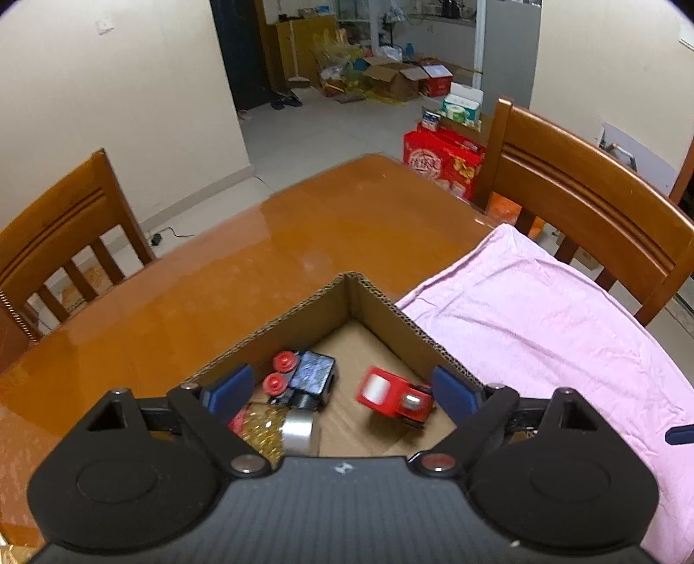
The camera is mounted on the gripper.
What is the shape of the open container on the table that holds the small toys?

A rectangular box

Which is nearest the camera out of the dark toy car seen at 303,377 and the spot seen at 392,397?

The spot seen at 392,397.

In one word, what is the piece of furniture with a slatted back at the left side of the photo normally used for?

Sitting

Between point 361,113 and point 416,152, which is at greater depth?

Point 361,113.

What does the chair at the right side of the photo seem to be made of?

The chair seems to be made of brown varnished wood.

